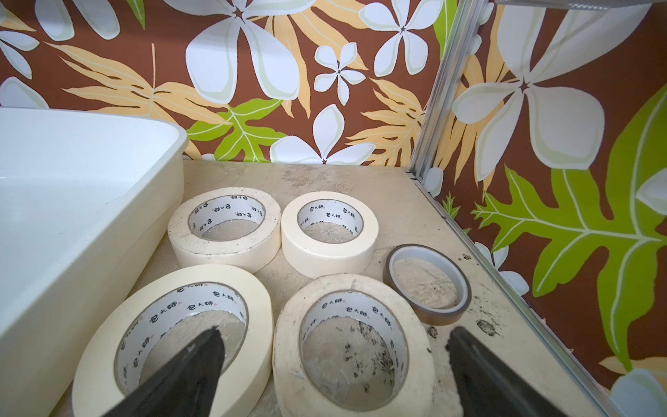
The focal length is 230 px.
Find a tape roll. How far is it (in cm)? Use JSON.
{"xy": [232, 203], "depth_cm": 30.2}
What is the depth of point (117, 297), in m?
0.188
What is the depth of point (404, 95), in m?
0.477
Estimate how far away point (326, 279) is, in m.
0.213
